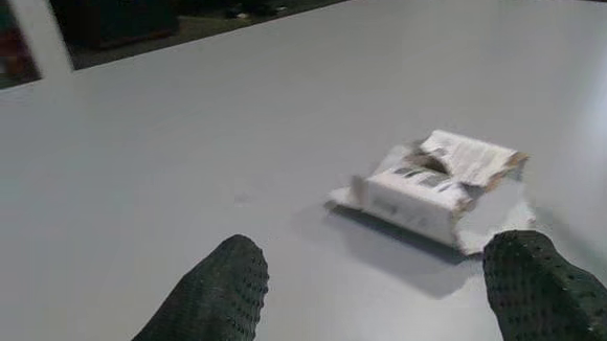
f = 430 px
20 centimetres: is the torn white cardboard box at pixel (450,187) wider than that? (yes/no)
no

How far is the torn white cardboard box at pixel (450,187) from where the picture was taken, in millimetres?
From the lens, the torn white cardboard box at pixel (450,187) is about 249 millimetres away.

